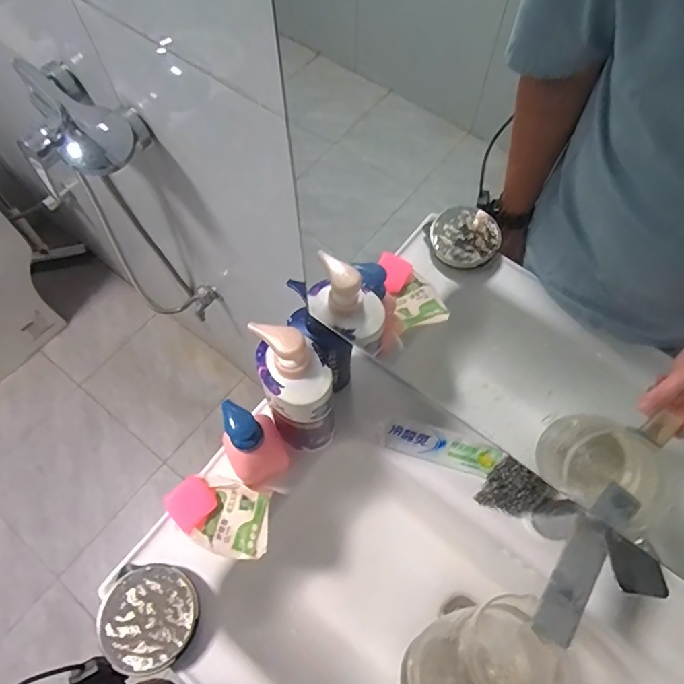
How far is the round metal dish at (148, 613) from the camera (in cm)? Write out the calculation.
Opposite edges: (148, 564), (148, 676)
Actual span: about 12.9 cm
Apparent span = 676 - 564 = 112 px
Focal length: about 500 px
Depth = focal length * actual span / apparent span = 500 * 12.9 / 112 = 57.6 cm
